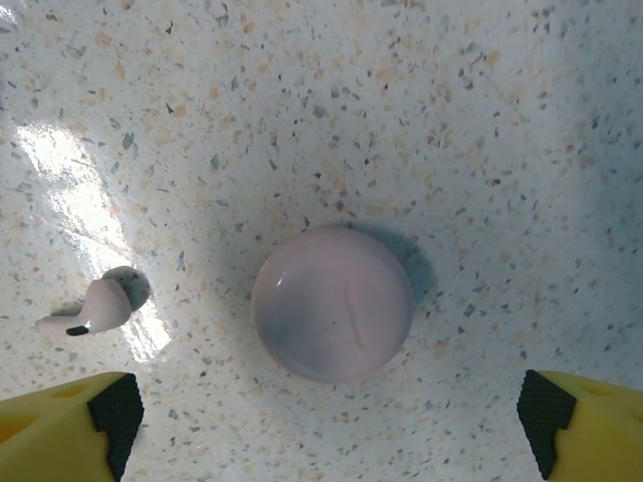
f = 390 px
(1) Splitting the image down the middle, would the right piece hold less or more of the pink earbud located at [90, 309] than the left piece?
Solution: Less.
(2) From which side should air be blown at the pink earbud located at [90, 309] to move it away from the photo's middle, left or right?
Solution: Right.
